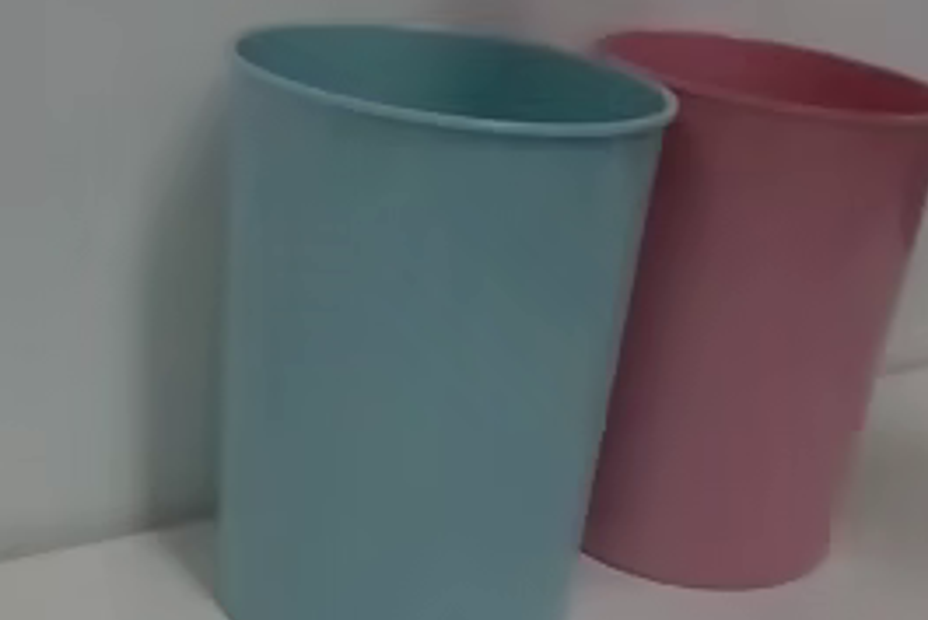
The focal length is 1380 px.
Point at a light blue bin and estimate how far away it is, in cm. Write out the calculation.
Pixel: (425, 310)
Endpoints: (226, 328), (607, 387)
Size in the image = √((607 − 226)² + (387 − 328)²) = 386 px
Real size ≈ 13.6 cm
Distance from the camera = focal length × real size ÷ size in the image = 1380 × 13.6 ÷ 386 = 48.6 cm
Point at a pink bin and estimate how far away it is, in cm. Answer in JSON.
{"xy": [779, 232], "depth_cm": 53.4}
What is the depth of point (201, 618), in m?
0.53
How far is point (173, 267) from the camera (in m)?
0.56
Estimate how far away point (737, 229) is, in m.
0.54
